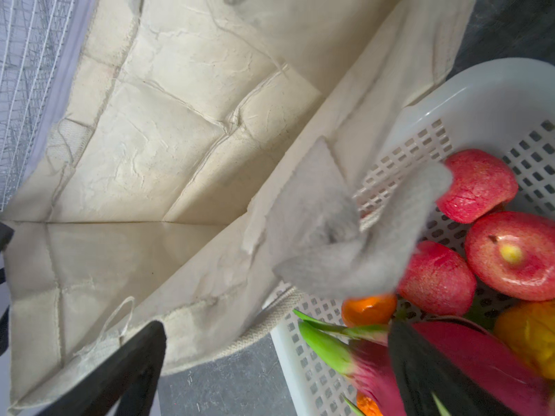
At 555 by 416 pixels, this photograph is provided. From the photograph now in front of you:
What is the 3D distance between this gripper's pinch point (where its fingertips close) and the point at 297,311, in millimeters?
148

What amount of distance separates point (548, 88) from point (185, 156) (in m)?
0.285

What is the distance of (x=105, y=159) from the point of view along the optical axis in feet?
0.740

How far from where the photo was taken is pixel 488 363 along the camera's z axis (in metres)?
0.146

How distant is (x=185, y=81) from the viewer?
0.201 m

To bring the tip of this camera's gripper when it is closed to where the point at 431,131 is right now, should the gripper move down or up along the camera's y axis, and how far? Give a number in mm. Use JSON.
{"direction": "up", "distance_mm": 102}

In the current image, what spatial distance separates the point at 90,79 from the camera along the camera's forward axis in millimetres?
188

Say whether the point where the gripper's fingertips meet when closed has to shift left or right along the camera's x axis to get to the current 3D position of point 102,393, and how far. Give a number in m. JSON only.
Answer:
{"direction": "left", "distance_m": 0.044}

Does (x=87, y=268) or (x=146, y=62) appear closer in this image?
(x=146, y=62)

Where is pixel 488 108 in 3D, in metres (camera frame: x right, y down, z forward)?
(0.143, -0.064, 0.157)

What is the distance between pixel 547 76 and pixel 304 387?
27.2cm

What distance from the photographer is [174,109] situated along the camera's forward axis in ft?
0.726

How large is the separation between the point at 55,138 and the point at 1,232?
8.3 centimetres

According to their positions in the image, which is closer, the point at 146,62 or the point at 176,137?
the point at 146,62

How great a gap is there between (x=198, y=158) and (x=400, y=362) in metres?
0.251

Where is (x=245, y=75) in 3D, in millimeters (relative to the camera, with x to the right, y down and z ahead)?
(-29, -113, 207)

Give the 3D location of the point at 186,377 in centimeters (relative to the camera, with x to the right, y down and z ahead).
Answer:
(-19.5, 33.8, 50.8)

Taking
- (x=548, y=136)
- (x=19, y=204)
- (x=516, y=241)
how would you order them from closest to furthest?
(x=548, y=136)
(x=516, y=241)
(x=19, y=204)

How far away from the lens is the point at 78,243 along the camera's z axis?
0.774 ft

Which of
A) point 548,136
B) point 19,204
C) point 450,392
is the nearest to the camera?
point 450,392

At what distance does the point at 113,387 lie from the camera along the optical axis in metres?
0.067

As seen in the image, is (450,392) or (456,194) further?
(456,194)

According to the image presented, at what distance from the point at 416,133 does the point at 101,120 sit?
26.7 centimetres

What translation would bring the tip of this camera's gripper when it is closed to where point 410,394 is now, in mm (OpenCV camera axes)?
(48, 13, -13)

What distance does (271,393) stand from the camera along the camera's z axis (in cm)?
36.7

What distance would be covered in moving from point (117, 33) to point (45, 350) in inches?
9.16

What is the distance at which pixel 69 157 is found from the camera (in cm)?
21.2
